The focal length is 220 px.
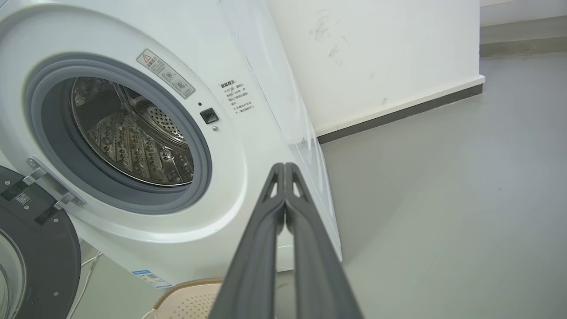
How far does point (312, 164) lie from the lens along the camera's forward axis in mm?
547

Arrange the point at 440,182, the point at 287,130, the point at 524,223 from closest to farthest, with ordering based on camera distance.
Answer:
the point at 287,130
the point at 524,223
the point at 440,182

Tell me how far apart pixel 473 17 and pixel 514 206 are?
652 mm

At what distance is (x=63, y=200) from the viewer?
1.497 feet

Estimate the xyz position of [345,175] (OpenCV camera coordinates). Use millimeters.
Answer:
(238, 67, 825)

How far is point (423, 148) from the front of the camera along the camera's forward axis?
763 millimetres

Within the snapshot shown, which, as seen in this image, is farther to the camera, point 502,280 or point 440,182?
point 440,182

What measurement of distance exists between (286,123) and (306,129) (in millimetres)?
271

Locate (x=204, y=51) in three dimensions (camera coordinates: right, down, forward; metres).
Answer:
(-0.097, -0.133, 0.273)

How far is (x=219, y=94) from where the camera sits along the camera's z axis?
30.4 centimetres

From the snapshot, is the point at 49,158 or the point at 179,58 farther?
the point at 49,158

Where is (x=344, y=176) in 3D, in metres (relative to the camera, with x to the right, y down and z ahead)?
(0.235, 0.072, 0.821)

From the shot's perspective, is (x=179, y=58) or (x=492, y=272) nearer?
(x=179, y=58)

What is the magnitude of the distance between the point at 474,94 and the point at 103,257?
1.791 m

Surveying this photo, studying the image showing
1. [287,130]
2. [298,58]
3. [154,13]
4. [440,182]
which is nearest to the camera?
[154,13]

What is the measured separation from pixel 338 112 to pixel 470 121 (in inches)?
18.69

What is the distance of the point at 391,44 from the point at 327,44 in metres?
0.233

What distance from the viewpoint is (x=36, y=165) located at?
42.6 centimetres

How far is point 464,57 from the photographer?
789mm

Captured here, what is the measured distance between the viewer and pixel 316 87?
90.4 cm

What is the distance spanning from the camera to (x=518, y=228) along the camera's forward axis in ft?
1.505

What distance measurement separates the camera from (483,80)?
0.814m

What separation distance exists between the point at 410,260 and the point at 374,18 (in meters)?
0.768
